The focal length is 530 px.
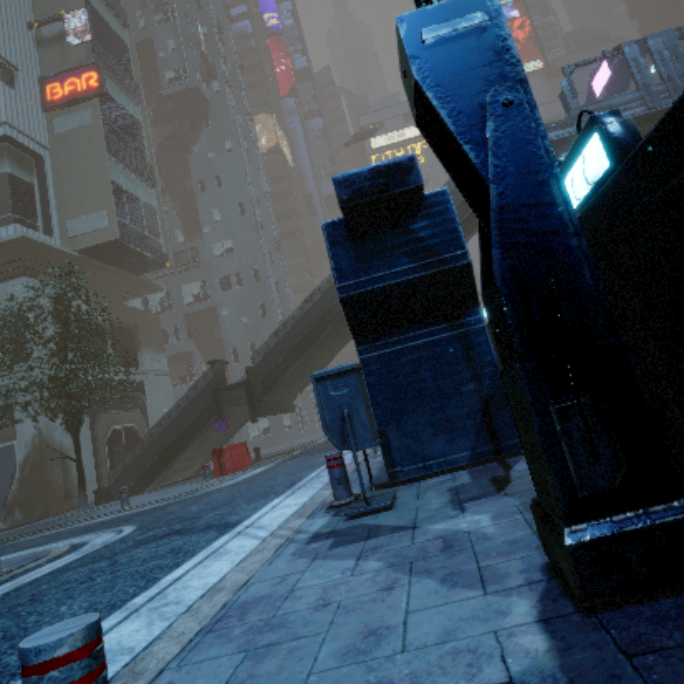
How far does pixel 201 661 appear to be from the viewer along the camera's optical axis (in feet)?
9.92

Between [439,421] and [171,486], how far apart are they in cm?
1670

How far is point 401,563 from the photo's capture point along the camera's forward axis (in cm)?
371

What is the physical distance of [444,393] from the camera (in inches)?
271

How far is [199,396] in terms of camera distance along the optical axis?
2154 cm

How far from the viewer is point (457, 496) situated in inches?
211

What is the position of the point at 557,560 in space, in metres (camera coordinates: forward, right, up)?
(2.61, 1.03, -1.01)

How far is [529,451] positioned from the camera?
2.83 meters

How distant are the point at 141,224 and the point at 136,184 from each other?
2626 millimetres

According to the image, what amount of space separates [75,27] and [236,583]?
111 feet

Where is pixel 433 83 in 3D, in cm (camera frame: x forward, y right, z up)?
(266, 49, 139)

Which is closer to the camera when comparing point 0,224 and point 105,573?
point 105,573

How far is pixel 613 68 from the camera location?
74.6 feet

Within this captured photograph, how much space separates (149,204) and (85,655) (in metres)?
33.4

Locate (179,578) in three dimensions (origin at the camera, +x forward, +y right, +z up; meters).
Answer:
(5.12, -1.43, -2.07)

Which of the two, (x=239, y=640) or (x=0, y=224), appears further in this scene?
(x=0, y=224)

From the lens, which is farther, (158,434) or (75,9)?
(75,9)

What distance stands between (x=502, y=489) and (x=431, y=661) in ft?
9.89

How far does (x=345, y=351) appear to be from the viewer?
78.7 m

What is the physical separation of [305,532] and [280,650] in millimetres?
2788

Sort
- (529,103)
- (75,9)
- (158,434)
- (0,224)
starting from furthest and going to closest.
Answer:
(75,9)
(0,224)
(158,434)
(529,103)

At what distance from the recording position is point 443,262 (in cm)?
653

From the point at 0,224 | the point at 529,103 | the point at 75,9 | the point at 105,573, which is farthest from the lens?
the point at 75,9
